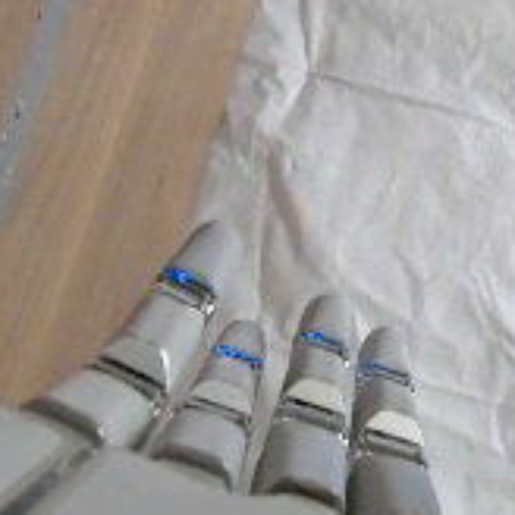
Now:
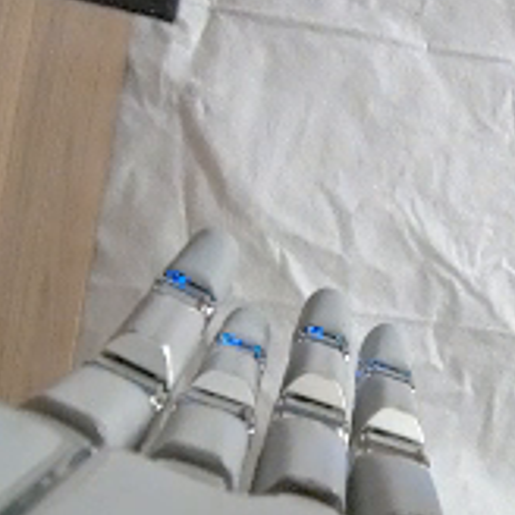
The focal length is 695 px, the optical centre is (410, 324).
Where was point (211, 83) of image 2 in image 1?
[302, 141]
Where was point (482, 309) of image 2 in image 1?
out of view
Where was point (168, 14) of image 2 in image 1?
out of view
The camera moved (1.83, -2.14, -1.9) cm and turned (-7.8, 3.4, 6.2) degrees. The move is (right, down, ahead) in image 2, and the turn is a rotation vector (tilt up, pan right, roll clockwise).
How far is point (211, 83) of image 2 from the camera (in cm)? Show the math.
In image 1: (302, 141)
Lens distortion: small, but non-square pixels can throw off triangulation
Depth ≈ 52.6 cm
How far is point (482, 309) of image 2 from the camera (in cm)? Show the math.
In image 1: out of view, so can't triangulate
Depth ≈ 55.8 cm
